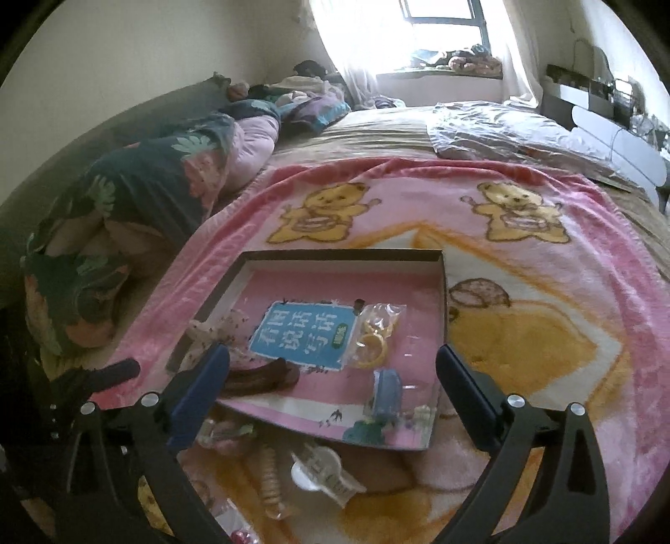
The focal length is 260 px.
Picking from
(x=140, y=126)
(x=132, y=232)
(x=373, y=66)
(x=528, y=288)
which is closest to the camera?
(x=528, y=288)

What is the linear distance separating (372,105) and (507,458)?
2.48 m

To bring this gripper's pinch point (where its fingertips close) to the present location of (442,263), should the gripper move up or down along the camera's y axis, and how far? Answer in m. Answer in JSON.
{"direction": "up", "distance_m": 0.051}

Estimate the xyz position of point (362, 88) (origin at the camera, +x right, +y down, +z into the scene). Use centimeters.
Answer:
(29.2, -181.2, 200.2)

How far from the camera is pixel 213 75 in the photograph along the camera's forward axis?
1459mm

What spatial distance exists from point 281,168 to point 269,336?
524 millimetres

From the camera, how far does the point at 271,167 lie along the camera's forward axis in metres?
0.85

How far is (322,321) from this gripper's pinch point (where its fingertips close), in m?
0.17

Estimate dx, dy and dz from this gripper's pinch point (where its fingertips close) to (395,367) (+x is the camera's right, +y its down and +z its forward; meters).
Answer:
(0.062, 0.055, 0.108)

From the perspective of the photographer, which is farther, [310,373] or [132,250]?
[132,250]

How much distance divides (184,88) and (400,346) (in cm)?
213.8

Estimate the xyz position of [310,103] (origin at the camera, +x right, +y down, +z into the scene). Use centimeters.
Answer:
(-11.3, -90.6, 113.9)

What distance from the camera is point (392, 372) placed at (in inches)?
8.09

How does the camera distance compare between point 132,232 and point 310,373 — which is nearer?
point 310,373

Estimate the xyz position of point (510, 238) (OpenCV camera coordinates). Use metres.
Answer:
(0.272, -0.056, 0.322)

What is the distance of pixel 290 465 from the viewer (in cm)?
18.6

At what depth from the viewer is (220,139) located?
542 mm

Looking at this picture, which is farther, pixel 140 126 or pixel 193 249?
pixel 140 126

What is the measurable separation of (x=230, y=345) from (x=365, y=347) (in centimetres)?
16.0

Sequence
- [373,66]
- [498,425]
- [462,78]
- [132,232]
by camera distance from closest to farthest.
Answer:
[498,425] < [132,232] < [462,78] < [373,66]

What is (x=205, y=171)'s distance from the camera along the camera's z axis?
1.679 feet

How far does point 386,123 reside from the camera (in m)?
1.00

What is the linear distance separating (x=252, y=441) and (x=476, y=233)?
0.41m

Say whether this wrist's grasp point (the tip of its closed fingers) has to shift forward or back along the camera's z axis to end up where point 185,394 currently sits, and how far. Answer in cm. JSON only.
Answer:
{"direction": "back", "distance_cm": 5.6}

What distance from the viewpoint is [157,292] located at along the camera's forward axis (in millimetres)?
439

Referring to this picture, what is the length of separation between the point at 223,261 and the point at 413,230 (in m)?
0.35

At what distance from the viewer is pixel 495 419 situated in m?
0.06
